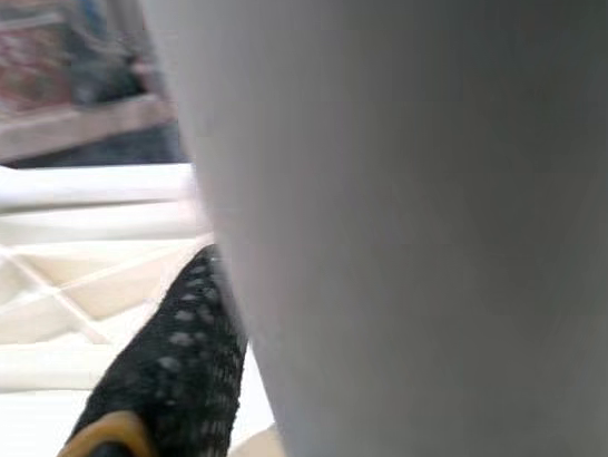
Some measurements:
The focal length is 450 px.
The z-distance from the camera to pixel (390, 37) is 42 mm.
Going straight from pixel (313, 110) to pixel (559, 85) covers 24 mm.
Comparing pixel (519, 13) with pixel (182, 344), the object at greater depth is pixel (182, 344).
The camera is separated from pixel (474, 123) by 44 mm.
